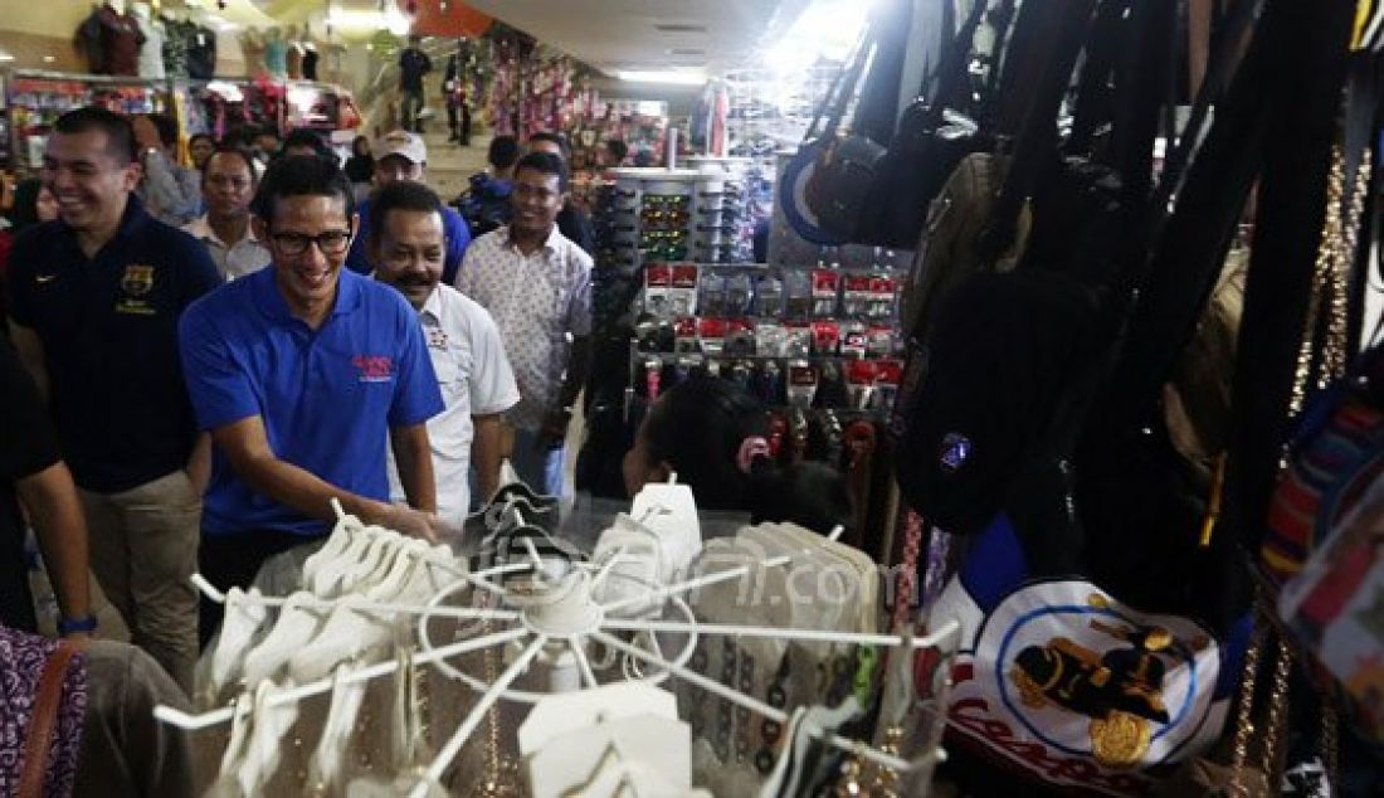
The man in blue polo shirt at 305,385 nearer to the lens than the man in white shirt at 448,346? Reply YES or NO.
YES

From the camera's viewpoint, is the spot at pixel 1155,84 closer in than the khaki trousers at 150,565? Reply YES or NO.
YES

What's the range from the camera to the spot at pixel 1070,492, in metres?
Estimated at 1.459 m.

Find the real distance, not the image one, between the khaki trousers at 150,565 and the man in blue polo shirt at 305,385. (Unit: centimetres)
roughly 65.4 cm

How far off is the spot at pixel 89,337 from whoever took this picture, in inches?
That's 100.1 in.

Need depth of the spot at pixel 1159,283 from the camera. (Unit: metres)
The camera is 1.428 m from the spot at pixel 1159,283.

